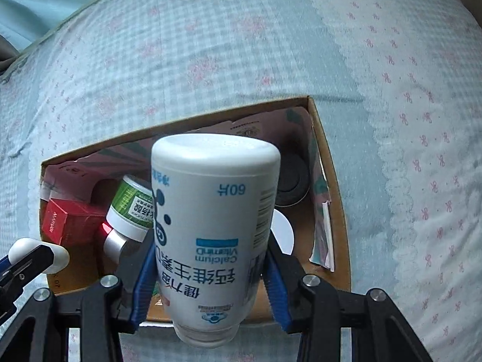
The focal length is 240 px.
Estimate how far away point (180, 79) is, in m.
0.309
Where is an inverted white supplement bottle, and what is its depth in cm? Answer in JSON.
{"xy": [213, 232], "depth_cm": 7.6}
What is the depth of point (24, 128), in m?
0.426
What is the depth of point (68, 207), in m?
0.223
